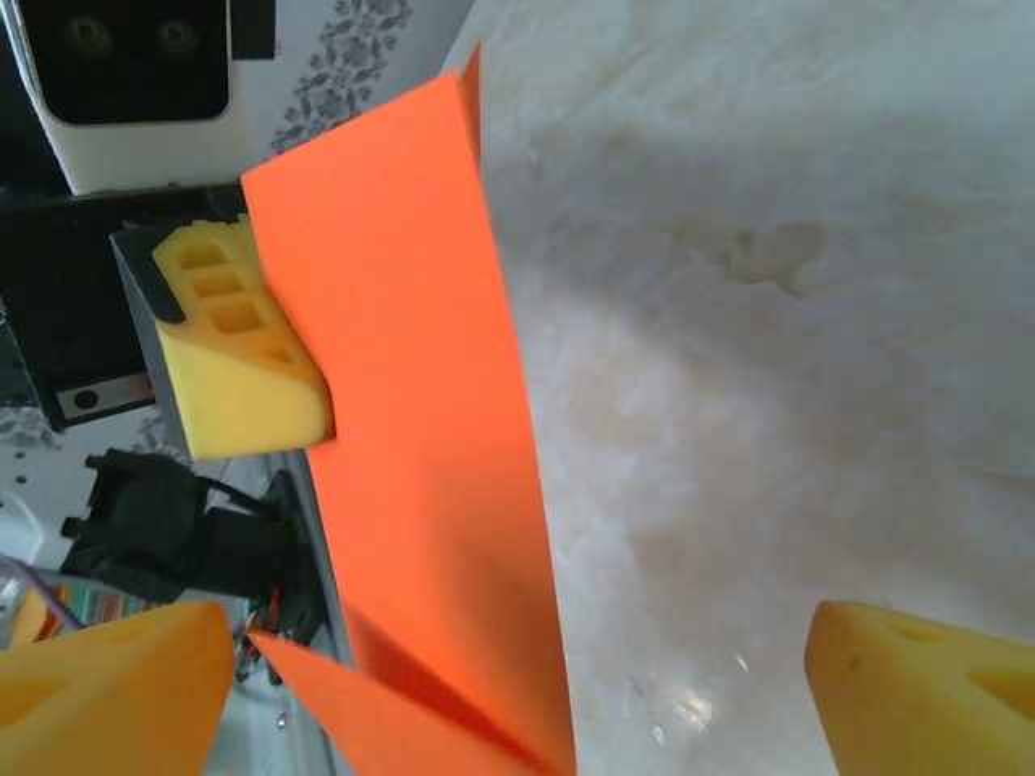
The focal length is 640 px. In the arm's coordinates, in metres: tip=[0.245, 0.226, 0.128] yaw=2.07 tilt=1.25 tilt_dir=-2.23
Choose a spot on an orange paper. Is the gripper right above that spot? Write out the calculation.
Orange paper: pixel (367, 217)
Spot straight below the gripper: (528, 636)
Gap right in the image ≈ 0.012 m (as if seen from straight overhead; perspective puts the point's pixel left of the landing spot)
Gap up in the image ≈ 0.051 m
Image right, in the arm's axes = (cos(yaw), sin(yaw)) = (cos(2.07), sin(2.07)) = (-0.479, 0.878)
Image up, in the arm's axes = (-sin(yaw), cos(yaw)) = (-0.878, -0.479)
Move = gap right × image right + gap up × image up = 0.012 × (-0.479, 0.878) + 0.051 × (-0.878, -0.479) = (-0.051, -0.014) m
Target = tip + move = (0.245, 0.226) + (-0.051, -0.014) = (0.194, 0.212) m
Length of the move = √((-0.051)² + (-0.014)²) = 0.053 m
Lined up (within 0.02 m)? 0.053 ≥ 0.02, so no
